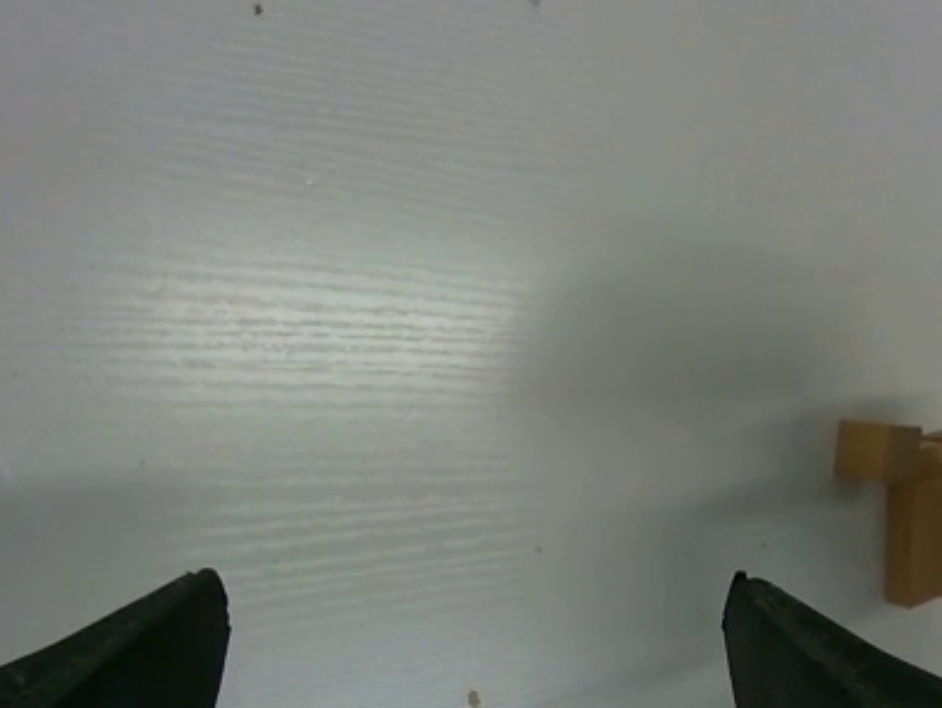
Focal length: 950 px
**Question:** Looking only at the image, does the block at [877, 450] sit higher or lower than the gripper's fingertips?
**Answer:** higher

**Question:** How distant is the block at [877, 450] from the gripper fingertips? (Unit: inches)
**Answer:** 11.5

